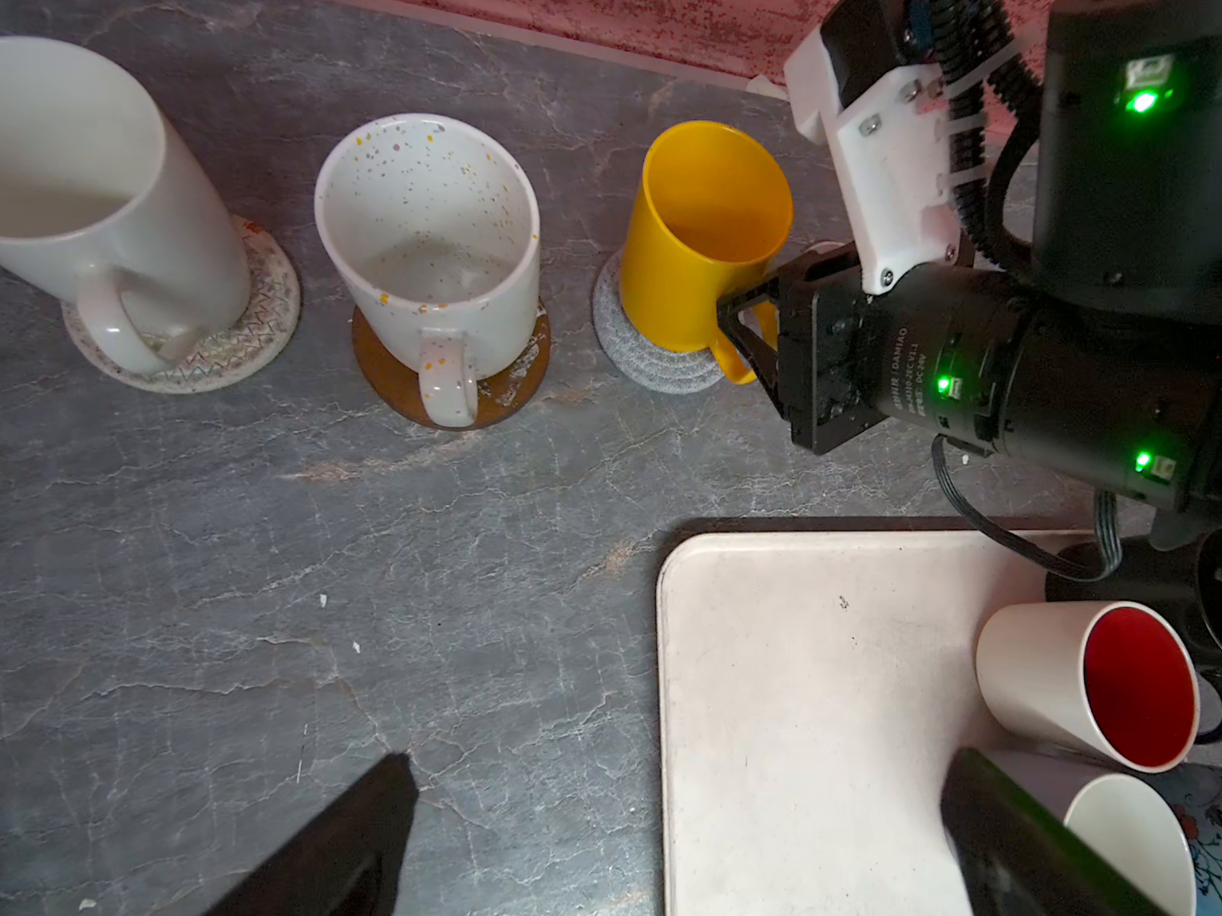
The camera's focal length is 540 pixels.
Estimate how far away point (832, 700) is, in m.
0.34
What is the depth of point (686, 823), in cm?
30.0
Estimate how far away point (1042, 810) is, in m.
0.08
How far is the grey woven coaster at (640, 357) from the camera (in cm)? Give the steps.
Actual size: about 9.4 cm
Edge pixels: (595, 279), (691, 393)
Apparent size = sqrt((691 - 595)^2 + (393 - 279)^2) = 149 px
Distance from the camera = focal length * actual size / apparent size = 540 * 9.4 / 149 = 34.1 cm
